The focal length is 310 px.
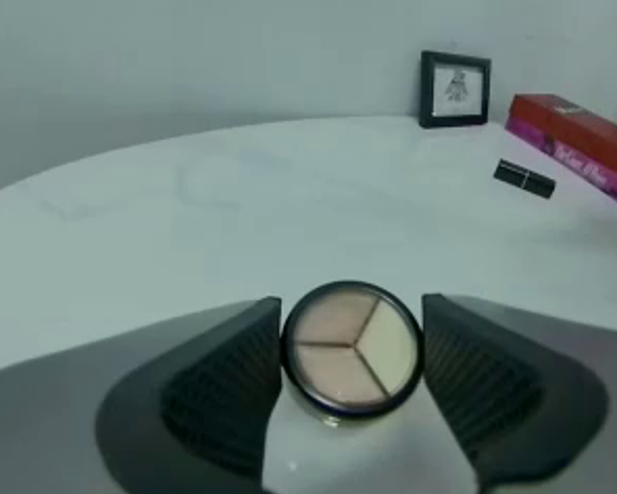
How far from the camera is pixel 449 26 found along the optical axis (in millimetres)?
354

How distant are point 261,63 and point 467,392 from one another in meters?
0.369

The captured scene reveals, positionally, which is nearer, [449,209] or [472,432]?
[472,432]

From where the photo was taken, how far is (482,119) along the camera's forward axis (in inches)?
18.11

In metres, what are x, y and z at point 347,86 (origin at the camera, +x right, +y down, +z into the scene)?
(0.050, -0.214, 0.381)

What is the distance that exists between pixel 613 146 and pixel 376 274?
15.93 inches

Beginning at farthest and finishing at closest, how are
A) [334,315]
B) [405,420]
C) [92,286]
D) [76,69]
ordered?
[76,69]
[92,286]
[405,420]
[334,315]

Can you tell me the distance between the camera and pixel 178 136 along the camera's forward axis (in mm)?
360

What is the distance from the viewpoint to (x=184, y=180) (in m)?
0.279

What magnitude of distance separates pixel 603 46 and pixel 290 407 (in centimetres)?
100.2

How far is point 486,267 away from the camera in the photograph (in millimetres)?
239

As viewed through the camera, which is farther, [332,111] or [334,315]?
[332,111]

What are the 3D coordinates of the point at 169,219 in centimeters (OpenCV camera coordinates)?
(-10.9, -1.8, 24.3)

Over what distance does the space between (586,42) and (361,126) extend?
0.648 m

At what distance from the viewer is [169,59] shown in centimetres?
29.2

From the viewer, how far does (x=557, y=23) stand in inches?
15.84

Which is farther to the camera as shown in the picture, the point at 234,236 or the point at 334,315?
the point at 234,236

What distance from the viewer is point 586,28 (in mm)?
432

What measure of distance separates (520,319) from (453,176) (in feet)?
0.990

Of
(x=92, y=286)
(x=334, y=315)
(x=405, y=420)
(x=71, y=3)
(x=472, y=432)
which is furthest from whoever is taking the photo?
(x=71, y=3)

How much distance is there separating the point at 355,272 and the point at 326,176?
0.120 m

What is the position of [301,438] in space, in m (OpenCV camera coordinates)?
(-0.005, 0.095, 0.154)

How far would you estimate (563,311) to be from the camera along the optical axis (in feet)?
0.686
